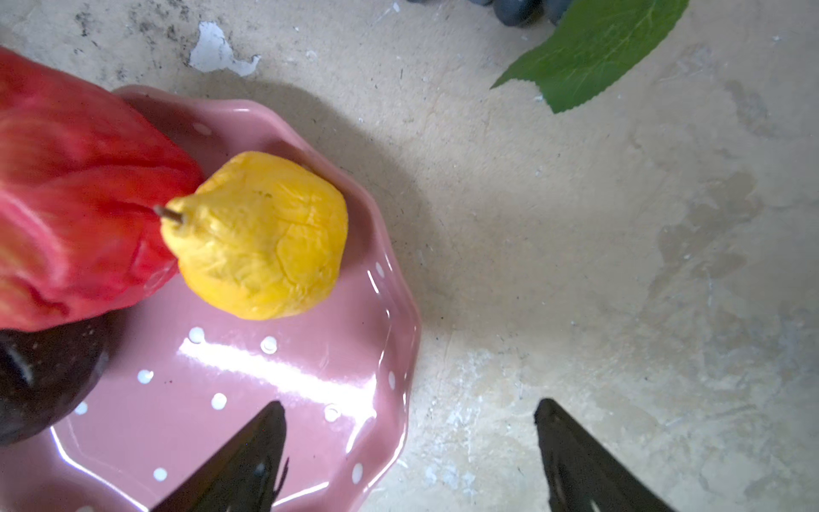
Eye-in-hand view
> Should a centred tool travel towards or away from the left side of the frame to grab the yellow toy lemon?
towards
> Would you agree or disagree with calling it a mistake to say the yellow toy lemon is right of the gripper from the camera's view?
agree
